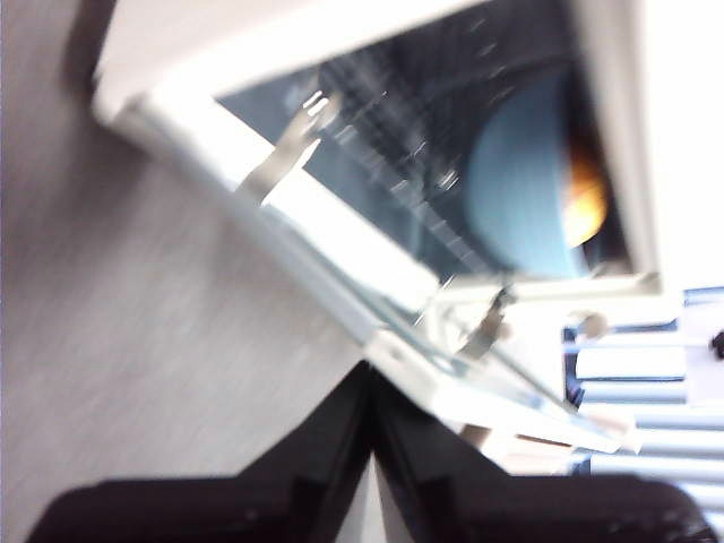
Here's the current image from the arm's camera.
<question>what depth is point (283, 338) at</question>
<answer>~31.0 centimeters</answer>
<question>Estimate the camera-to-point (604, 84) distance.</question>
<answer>~16.7 centimeters</answer>
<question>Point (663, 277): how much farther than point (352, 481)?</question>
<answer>~20.9 centimeters</answer>
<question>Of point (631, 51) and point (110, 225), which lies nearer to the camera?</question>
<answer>point (631, 51)</answer>
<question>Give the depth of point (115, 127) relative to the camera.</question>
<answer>~22.7 centimeters</answer>
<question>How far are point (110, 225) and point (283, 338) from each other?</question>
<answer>~12.2 centimeters</answer>
